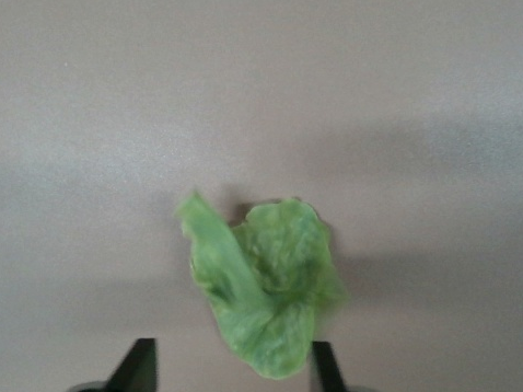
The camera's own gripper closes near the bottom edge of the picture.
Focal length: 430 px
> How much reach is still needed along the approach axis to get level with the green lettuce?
11.0 centimetres.
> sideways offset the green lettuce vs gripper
1.3 centimetres right.
